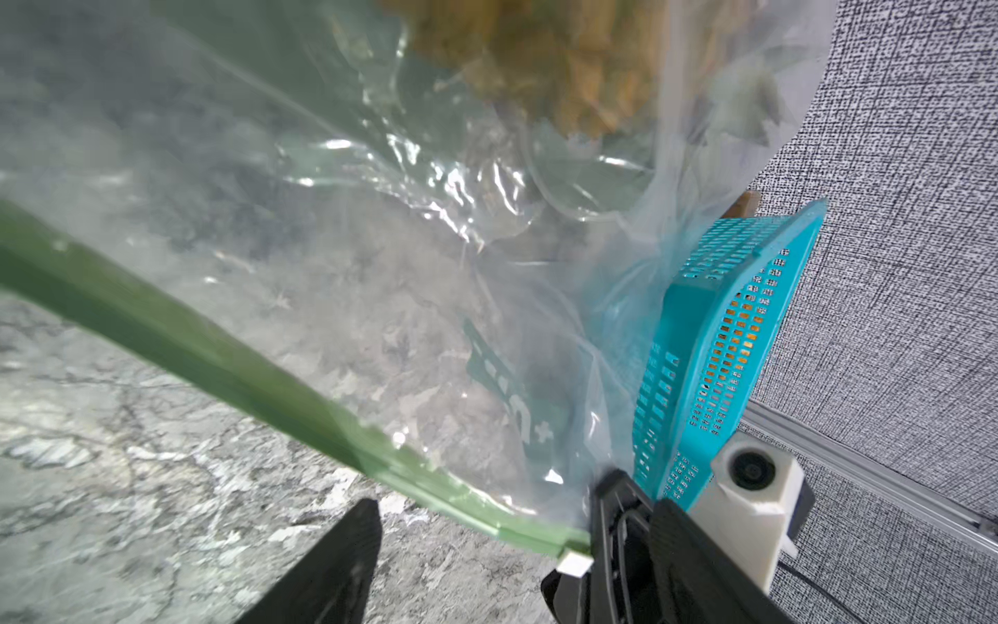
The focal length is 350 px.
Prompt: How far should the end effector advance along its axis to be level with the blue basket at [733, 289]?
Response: About 11.2 cm along the axis.

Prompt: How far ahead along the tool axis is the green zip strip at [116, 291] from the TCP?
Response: Something like 3.1 cm.

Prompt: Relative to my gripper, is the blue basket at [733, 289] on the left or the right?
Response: Right!

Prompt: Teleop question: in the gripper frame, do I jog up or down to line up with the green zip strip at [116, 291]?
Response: Go up.

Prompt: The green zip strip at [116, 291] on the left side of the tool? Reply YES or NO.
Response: YES

